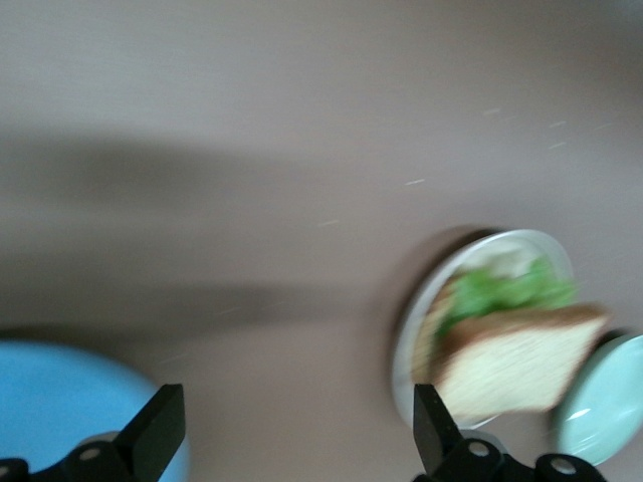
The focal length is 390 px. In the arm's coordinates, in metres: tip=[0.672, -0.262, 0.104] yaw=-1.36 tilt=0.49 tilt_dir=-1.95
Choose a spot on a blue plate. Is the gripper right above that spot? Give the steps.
Blue plate: at (65, 396)
Where the gripper would land: (240, 286)
Error right in the picture ≈ -0.109 m
Error up in the picture ≈ -0.042 m
Picture right, in the arm's axes = (cos(yaw), sin(yaw)) = (cos(-1.36), sin(-1.36)) = (0.209, -0.978)
Picture up, in the arm's axes = (-sin(yaw), cos(yaw)) = (0.978, 0.209)
Move = error right · picture right + error up · picture up = -0.109 · (0.209, -0.978) + (-0.042) · (0.978, 0.209) = (-0.064, 0.098) m
Goal = tip + move = (0.672, -0.262) + (-0.064, 0.098) = (0.608, -0.164) m
Distance to move = √((-0.064)² + 0.098²) = 0.117 m
Lined up (within 0.02 m)? 0.117 ≥ 0.02, so no
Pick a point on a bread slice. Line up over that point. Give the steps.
Bread slice: at (514, 360)
Where the gripper would land: (240, 286)
Error right in the picture ≈ 0.216 m
Error up in the picture ≈ -0.095 m
Picture right, in the arm's axes = (cos(yaw), sin(yaw)) = (cos(-1.36), sin(-1.36)) = (0.209, -0.978)
Picture up, in the arm's axes = (-sin(yaw), cos(yaw)) = (0.978, 0.209)
Move = error right · picture right + error up · picture up = 0.216 · (0.209, -0.978) + (-0.095) · (0.978, 0.209) = (-0.048, -0.231) m
Goal = tip + move = (0.672, -0.262) + (-0.048, -0.231) = (0.624, -0.493) m
Distance to move = √((-0.048)² + (-0.231)²) = 0.236 m
Already lined up (within 0.02 m)? 0.236 ≥ 0.02, so no
